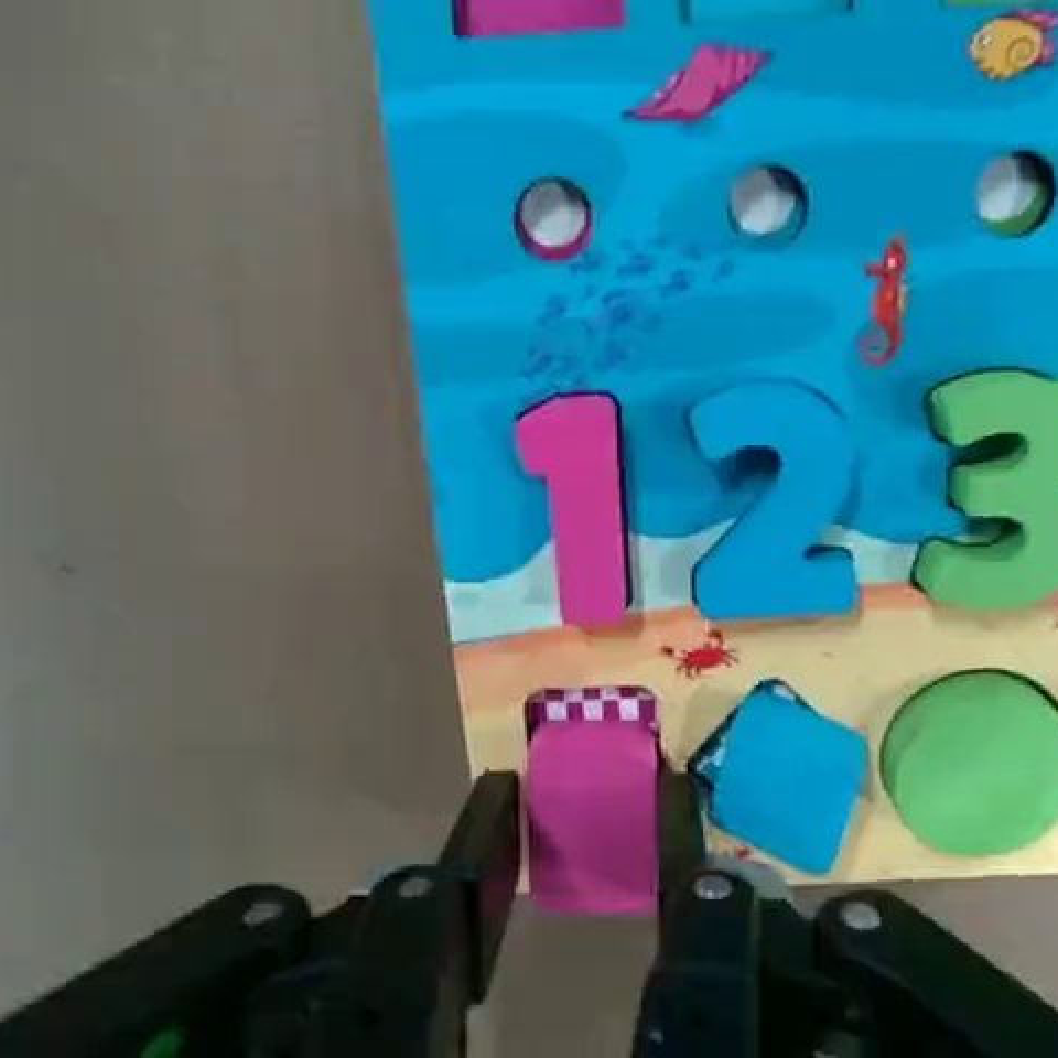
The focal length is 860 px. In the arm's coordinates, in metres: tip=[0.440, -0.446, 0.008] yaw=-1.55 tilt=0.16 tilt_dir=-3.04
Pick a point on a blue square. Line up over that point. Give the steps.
Blue square: pixel (790, 774)
Spot straight below the gripper: (589, 818)
Error right in the image ~ 0.037 m
Error up in the image ~ 0.008 m
Image right, in the arm's axes = (cos(yaw), sin(yaw)) = (cos(-1.55), sin(-1.55)) = (0.021, -1.000)
Image up, in the arm's axes = (-sin(yaw), cos(yaw)) = (1.000, 0.021)
Move = error right * image right + error up * image up = 0.037 * (0.021, -1.000) + 0.008 * (1.000, 0.021) = (0.009, -0.037) m
Goal = tip + move = (0.440, -0.446) + (0.009, -0.037) = (0.449, -0.483) m
Length of the move = sqrt(0.009**2 + (-0.037)**2) = 0.038 m
Lined up before moving (within 0.02 m)? 0.038 >= 0.02, so no
